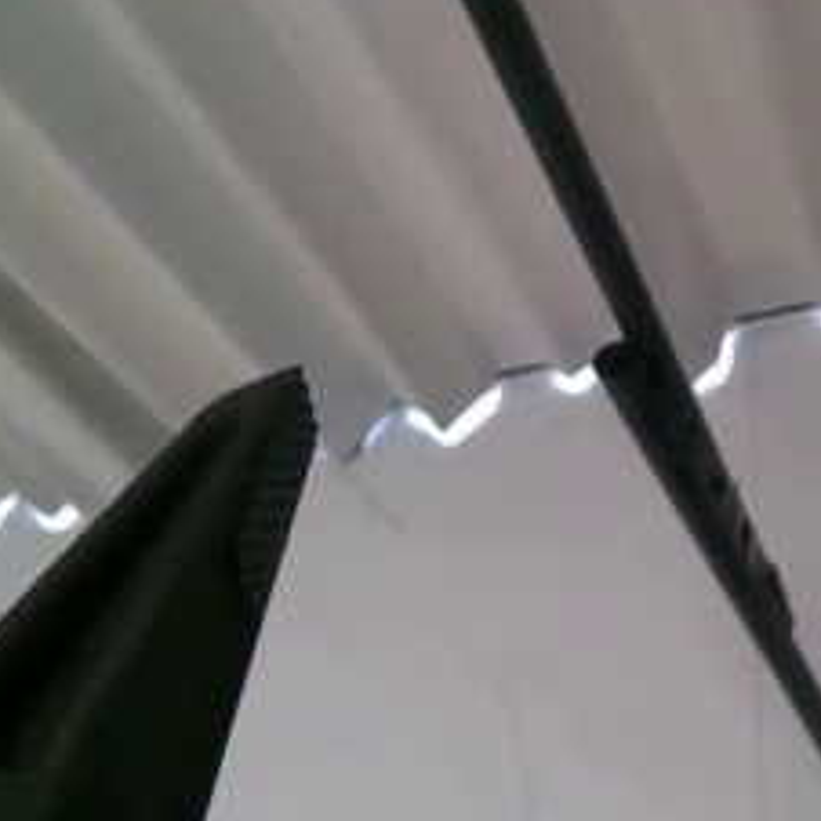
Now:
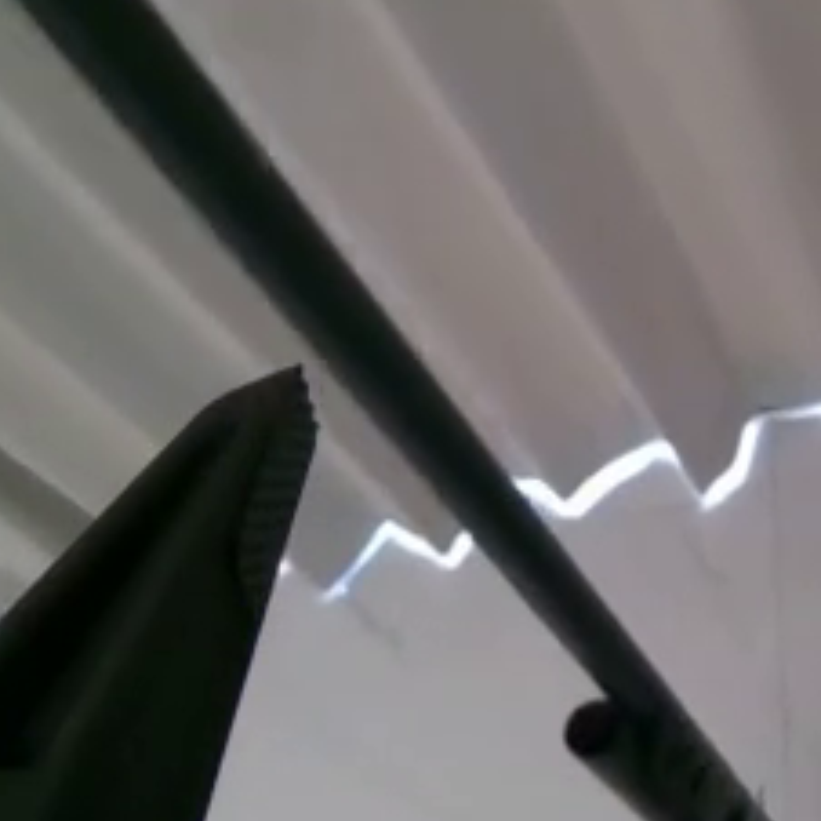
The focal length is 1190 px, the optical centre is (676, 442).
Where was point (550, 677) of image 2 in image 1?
[548, 542]
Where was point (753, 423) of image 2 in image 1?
[735, 329]
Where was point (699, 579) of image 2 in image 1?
hidden
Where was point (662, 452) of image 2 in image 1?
hidden
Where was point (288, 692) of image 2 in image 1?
[302, 558]
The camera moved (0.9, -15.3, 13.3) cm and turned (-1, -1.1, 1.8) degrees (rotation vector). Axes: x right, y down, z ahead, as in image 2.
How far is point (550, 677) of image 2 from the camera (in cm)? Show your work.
Same point in image 1: (548, 542)
Lens distortion: small
With the camera's turn undone = (548, 542) rotated by (1, 1.1, -1.8) degrees = (574, 525)
Disparity in y = 525 − 677 = -152 px
Pixels from centre = 525 − 442 = 83 px
Depth = (focal length × move down − pixels from centre × move ahead) / disparity = (1190 × (-15.3) − 83 × 13.3) / (-152) = (-18207 − 1103.9) / (-152) = -19310.9 / (-152) = 127.0 cm
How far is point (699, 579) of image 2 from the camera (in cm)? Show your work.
Same point in image 1: hidden, so can't triangulate
Depth by eye ≈ 128.8 cm
